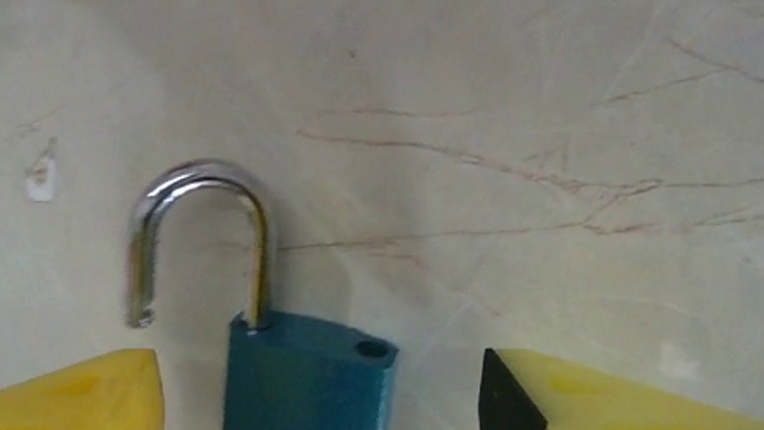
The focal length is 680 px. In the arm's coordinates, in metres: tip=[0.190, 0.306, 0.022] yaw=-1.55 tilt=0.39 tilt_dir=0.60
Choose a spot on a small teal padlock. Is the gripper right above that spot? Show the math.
Small teal padlock: at (309, 378)
Going straight down, the gripper lands at: (323, 381)
Gap right in the picture ≈ -0.002 m
Gap up in the picture ≈ 0.000 m
Picture right, in the arm's axes = (cos(yaw), sin(yaw)) = (cos(-1.55), sin(-1.55)) = (0.021, -1.000)
Picture up, in the arm's axes = (-sin(yaw), cos(yaw)) = (1.000, 0.021)
Move = gap right × picture right + gap up × picture up = -0.002 × (0.021, -1.000) + 0.000 × (1.000, 0.021) = (0.000, 0.002) m
Target = tip + move = (0.190, 0.306) + (0.000, 0.002) = (0.190, 0.308) m
Length of the move = √(0.000² + 0.002²) = 0.002 m
Lined up (within 0.02 m)? 0.002 < 0.02, so yes
